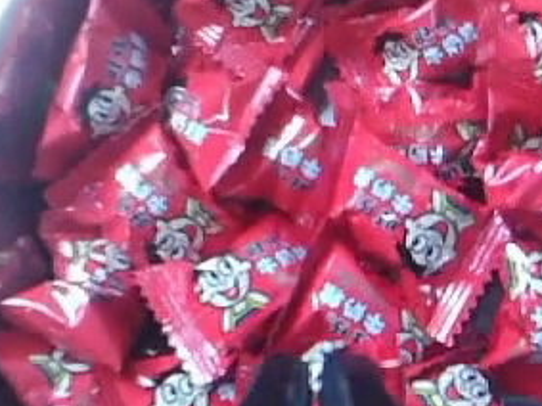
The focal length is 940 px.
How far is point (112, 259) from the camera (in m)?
0.196
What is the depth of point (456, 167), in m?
0.191
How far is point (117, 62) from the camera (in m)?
0.201
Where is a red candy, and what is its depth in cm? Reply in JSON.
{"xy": [113, 77], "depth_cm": 20.0}
